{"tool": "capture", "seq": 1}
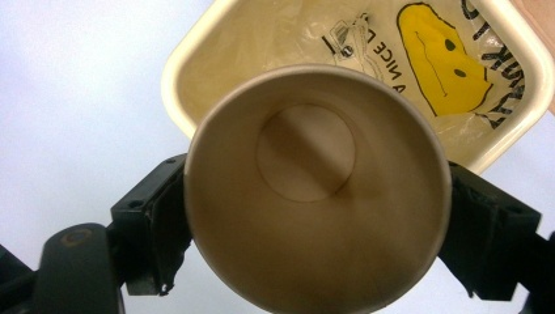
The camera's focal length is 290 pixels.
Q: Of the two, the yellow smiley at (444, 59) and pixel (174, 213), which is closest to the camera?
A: That's pixel (174, 213).
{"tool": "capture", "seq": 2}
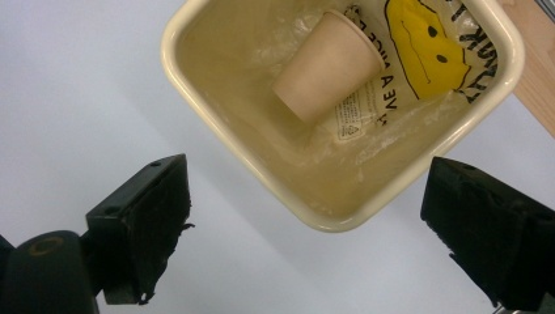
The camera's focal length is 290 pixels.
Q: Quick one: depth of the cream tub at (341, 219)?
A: Roughly 16.3 cm.
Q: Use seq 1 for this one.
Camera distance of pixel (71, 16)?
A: It's 27.7 cm away.
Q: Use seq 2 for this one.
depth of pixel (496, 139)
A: That's 30.9 cm.
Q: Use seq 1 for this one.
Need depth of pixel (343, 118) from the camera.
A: I'd estimate 13.8 cm.
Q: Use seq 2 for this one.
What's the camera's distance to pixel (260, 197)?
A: About 30.7 cm from the camera.
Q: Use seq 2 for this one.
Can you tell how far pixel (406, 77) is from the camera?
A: That's 24.6 cm.
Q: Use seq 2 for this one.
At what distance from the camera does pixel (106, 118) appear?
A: Pixel (106, 118) sits about 29.7 cm away.
